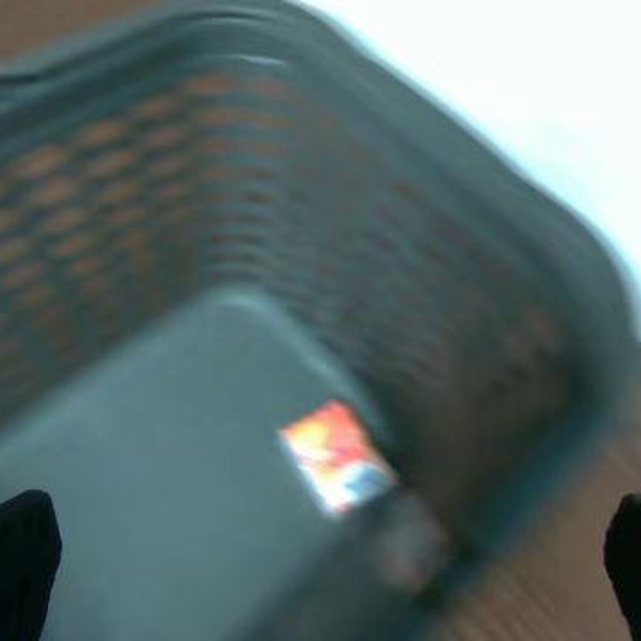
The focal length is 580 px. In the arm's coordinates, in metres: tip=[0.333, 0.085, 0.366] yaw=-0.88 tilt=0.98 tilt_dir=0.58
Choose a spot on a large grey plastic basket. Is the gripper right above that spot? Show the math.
Large grey plastic basket: pixel (189, 194)
Going straight down, the gripper lands at: (242, 619)
Offset right in the picture ≈ -0.060 m
Offset up in the picture ≈ 0.247 m
Picture right, in the arm's axes = (cos(yaw), sin(yaw)) = (cos(-0.88), sin(-0.88)) = (0.637, -0.771)
Picture up, in the arm's axes = (-sin(yaw), cos(yaw)) = (0.771, 0.637)
Move = offset right × picture right + offset up × picture up = -0.060 × (0.637, -0.771) + 0.247 × (0.771, 0.637) = (0.152, 0.204) m
Goal = tip + move = (0.333, 0.085) + (0.152, 0.204) = (0.485, 0.289) m
Length of the move = √(0.152² + 0.204²) = 0.254 m
Lined up (within 0.02 m)? 0.254 ≥ 0.02, so no
